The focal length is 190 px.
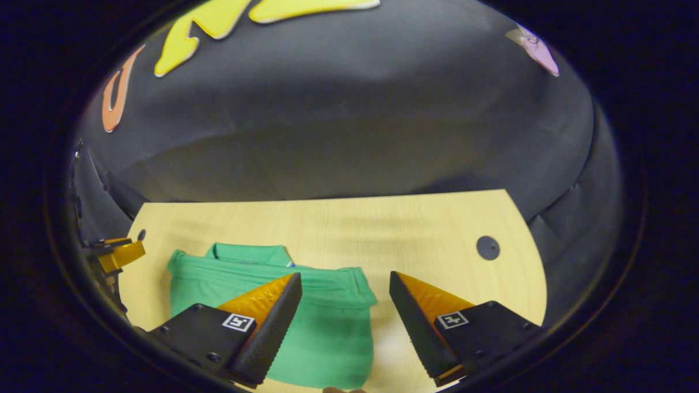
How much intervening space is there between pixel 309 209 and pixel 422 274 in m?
0.234

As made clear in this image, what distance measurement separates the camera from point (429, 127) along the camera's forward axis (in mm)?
224

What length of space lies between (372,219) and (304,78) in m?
0.266

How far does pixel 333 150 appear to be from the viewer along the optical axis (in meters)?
0.261

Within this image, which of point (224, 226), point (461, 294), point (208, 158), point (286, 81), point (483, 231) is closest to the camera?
point (286, 81)

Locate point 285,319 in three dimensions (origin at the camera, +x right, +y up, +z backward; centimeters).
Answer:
(-4.0, -8.9, -8.8)

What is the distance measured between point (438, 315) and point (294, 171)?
0.943ft

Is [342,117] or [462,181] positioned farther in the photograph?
[462,181]

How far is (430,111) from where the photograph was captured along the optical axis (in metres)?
0.204

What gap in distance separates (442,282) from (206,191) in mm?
497

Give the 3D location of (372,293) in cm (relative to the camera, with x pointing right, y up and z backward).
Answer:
(3.3, -15.1, -22.1)

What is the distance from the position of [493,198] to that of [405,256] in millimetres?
276

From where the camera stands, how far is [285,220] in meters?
0.324

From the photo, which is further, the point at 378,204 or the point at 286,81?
the point at 378,204

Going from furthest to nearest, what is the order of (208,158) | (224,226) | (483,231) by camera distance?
(224,226), (483,231), (208,158)

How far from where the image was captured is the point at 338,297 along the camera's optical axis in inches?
8.60

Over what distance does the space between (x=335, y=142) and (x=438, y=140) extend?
15.4cm

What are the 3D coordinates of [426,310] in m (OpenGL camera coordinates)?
(0.044, -0.072, -0.078)

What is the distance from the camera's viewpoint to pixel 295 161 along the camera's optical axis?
10.83 inches

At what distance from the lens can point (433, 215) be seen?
12.45 inches

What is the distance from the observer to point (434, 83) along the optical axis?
0.552ft

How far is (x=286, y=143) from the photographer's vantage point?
0.802 ft

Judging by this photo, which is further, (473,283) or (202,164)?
(202,164)
